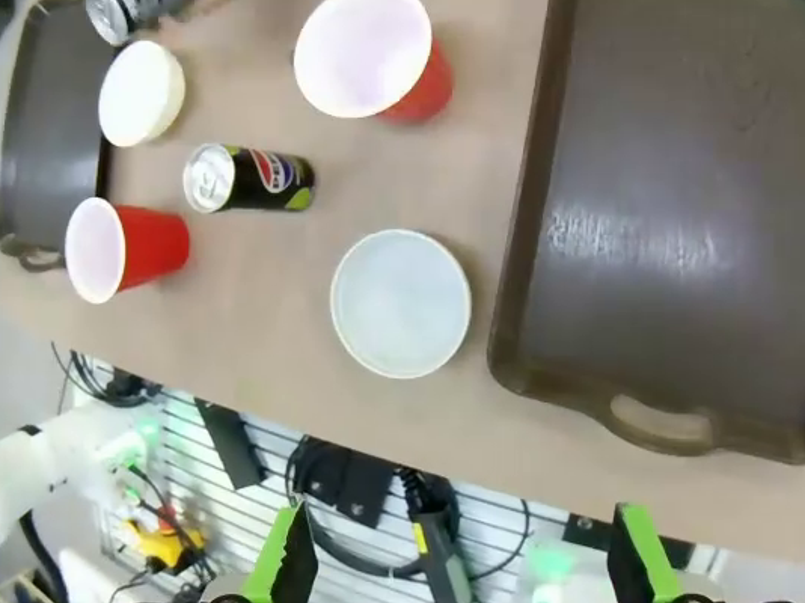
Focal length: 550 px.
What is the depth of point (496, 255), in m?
0.423
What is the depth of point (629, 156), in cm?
37.4
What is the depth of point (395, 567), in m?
0.709
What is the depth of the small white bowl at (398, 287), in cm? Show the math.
Physical span ≈ 12.2 cm
Edge pixels: (400, 229), (400, 377)
Apparent span = 377 - 229 = 148 px
Depth = focal length × physical span / apparent span = 550 × 12.2 / 148 = 45.3 cm
